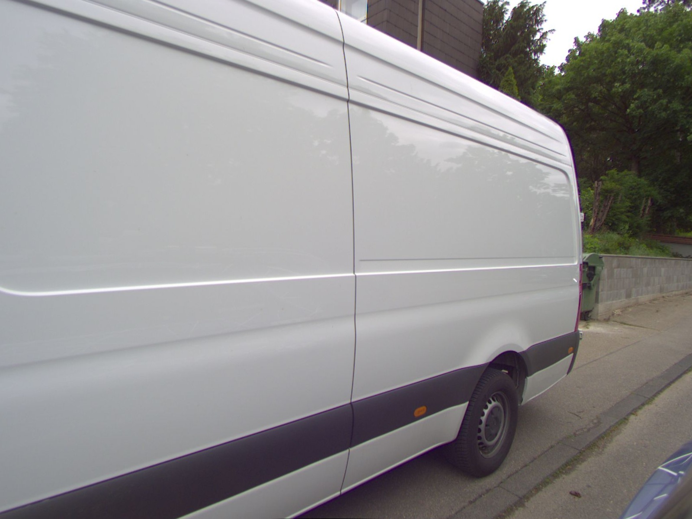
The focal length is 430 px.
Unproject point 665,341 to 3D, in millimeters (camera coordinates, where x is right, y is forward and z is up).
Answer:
(5354, 7466, -1324)

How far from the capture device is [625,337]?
762cm

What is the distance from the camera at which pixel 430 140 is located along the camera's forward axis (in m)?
2.42

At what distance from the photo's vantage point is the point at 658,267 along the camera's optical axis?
42.3 feet

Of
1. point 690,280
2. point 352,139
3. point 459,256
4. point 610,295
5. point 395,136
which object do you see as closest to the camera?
point 352,139

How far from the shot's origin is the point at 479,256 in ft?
8.95

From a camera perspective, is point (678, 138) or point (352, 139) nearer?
point (352, 139)

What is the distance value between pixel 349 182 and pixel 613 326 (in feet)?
28.7

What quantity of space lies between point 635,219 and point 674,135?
1033 cm

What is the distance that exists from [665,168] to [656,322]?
18536mm

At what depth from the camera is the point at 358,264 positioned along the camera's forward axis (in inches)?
79.7

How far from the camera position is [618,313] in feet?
33.0

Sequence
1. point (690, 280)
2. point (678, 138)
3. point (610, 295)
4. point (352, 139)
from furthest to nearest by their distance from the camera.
point (678, 138) → point (690, 280) → point (610, 295) → point (352, 139)

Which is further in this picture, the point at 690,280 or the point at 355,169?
the point at 690,280

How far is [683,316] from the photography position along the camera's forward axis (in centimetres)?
992

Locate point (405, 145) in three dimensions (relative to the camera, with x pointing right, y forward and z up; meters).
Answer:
(0.29, 2.10, 0.54)

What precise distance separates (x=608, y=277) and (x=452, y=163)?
923 centimetres

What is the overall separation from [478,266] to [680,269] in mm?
16001

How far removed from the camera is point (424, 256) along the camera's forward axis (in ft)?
7.37

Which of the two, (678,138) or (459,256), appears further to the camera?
(678,138)

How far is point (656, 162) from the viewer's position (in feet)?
79.7

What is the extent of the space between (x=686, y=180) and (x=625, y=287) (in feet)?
55.4

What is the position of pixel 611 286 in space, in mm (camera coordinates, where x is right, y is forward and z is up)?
(6074, 10131, -600)
